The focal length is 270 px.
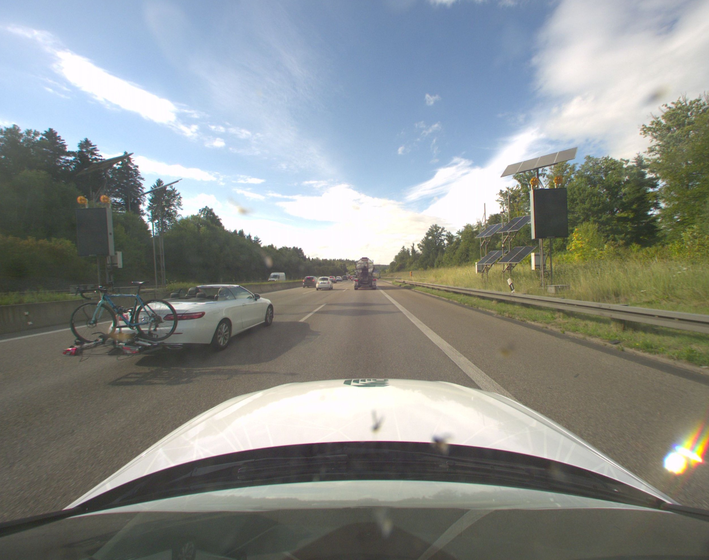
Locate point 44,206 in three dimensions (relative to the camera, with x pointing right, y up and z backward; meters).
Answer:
(-50.16, 11.81, -45.69)

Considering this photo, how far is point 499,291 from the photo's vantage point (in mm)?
12111

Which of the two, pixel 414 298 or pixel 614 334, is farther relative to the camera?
pixel 414 298

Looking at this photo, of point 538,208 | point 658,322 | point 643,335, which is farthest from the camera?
point 538,208

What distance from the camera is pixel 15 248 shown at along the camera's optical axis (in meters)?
29.4

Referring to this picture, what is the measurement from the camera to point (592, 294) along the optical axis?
9.70 metres

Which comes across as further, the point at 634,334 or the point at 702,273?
the point at 702,273

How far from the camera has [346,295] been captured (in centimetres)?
2152

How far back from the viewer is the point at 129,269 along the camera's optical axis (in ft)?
130

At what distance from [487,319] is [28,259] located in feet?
143

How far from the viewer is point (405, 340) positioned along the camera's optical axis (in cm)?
647

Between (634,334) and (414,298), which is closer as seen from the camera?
(634,334)

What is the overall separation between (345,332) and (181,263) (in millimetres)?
55830

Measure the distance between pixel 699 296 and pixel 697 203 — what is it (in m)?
41.4

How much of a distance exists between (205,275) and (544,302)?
61841 millimetres

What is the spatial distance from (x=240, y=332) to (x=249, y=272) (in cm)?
7654

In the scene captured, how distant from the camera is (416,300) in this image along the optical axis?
16380 mm

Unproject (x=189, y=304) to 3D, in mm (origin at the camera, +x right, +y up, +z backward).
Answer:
(-2964, -434, -5026)

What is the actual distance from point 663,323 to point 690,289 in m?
4.91

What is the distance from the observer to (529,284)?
11.8 meters

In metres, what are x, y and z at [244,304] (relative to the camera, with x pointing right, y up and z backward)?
(-2.80, -0.63, -7.12)

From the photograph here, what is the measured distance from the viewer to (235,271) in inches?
2768

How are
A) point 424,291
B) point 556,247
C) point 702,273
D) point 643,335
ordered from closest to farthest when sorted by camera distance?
point 643,335, point 702,273, point 424,291, point 556,247
